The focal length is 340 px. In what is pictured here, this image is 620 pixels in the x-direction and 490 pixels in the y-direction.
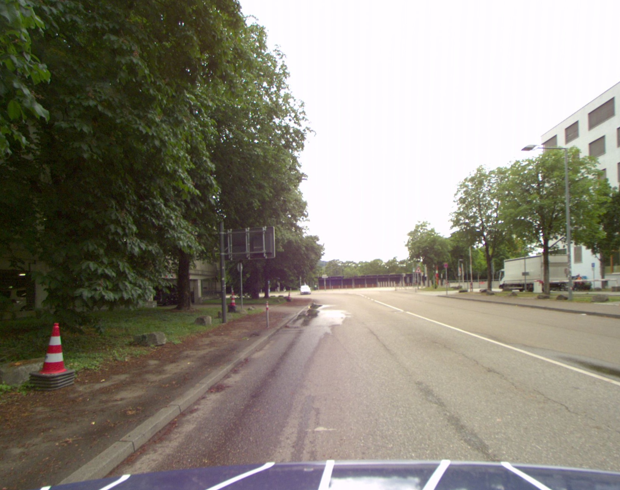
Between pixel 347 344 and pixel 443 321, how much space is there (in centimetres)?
598

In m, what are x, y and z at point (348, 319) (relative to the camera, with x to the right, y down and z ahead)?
(1.98, 3.70, 16.39)

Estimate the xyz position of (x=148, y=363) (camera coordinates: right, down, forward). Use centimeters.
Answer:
(-346, 258, 734)

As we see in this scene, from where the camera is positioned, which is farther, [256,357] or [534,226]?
[534,226]

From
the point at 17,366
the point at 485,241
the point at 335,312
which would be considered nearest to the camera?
the point at 17,366

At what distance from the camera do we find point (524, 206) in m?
22.3

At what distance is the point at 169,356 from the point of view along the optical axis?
8.11 m

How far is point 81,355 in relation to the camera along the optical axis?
776 centimetres

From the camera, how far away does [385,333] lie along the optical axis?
11.3 meters

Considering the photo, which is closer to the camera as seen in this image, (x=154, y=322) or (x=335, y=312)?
(x=154, y=322)

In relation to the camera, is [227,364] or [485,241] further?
[485,241]

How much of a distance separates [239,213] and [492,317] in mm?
13927

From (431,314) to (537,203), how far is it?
1018 cm

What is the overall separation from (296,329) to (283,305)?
15739mm

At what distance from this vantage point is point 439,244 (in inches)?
1819

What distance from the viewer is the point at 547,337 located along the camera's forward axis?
28.9ft

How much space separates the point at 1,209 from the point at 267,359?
18.9 ft

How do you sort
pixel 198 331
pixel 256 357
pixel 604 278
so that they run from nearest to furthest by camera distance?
pixel 256 357, pixel 198 331, pixel 604 278

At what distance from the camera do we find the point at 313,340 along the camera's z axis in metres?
10.6

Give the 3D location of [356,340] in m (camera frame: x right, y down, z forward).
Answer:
(1.44, 2.91, 9.99)

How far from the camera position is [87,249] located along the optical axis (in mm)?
6920

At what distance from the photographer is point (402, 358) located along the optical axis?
24.1 feet

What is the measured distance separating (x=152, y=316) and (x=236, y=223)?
20.9ft
